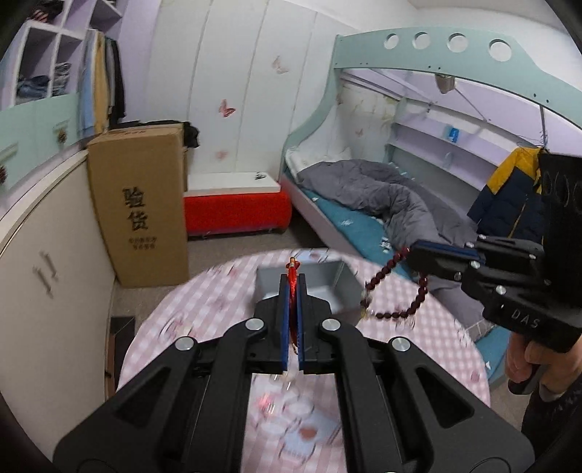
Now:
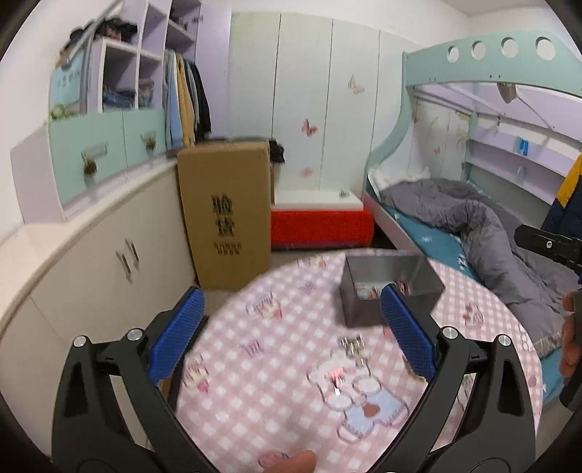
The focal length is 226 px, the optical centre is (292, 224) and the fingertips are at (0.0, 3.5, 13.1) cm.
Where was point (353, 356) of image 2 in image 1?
[277, 380]
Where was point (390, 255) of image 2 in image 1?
[306, 263]
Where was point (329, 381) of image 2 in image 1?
[258, 409]
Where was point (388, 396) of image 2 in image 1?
[323, 417]
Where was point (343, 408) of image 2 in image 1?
[279, 434]
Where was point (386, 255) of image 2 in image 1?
[300, 262]
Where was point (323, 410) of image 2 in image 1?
[259, 439]
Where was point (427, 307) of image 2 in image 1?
[351, 321]
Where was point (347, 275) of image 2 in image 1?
[259, 288]
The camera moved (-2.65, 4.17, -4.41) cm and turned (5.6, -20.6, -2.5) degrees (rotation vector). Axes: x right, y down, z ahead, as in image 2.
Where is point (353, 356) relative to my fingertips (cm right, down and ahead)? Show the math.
Match in image 1: (277, 380)
Lens distortion: too large to triangulate
Depth ≈ 24.7 cm
Right of the camera ≈ 7.9 cm
Down from the camera ≈ 17.0 cm
From the fingertips = (right, down, depth) − fingertips = (7.9, 17.0, 24.7) − (0.0, 3.5, 13.1) = (7.9, 13.5, 11.6) cm
Between the fingers? no
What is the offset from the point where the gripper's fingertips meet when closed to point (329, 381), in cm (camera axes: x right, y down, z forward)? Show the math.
Match in image 1: (258, 409)
Lens distortion: too large to triangulate
Depth ≈ 21.5 cm
Right of the camera ≈ 4.3 cm
Down from the camera ≈ 18.4 cm
From the fingertips = (right, down, depth) − fingertips = (4.3, 18.4, 21.5) − (0.0, 3.5, 13.1) = (4.3, 14.9, 8.4) cm
Between the fingers? no
